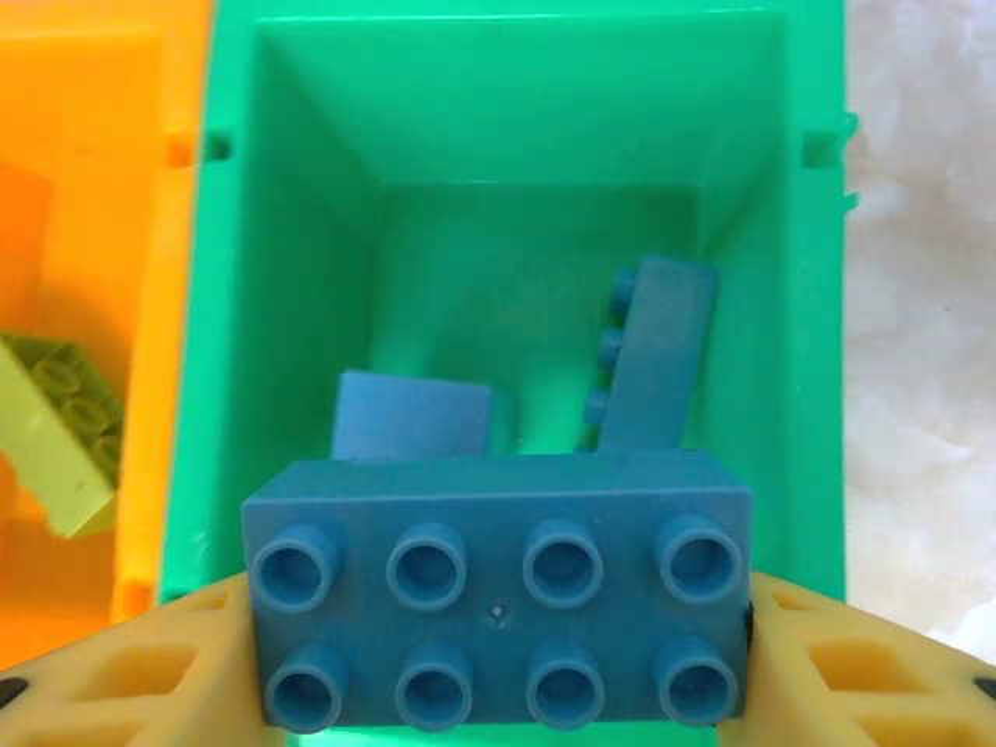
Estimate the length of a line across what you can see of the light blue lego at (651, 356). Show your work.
Actual span ≈ 2.4 cm
Opposite edges: (599, 345), (698, 367)
Apparent span = √((698 - 599)² + (367 - 345)²) = 101 px
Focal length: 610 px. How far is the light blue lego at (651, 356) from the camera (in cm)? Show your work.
Distance from the camera = focal length · actual span / apparent span = 610 · 2.4 / 101 = 14.5 cm
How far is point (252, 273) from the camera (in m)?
0.120
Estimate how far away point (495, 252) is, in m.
0.187
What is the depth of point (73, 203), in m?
0.208
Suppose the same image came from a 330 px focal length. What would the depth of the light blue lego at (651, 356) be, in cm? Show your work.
Distance from the camera = focal length · actual span / apparent span = 330 · 2.4 / 101 = 7.8 cm
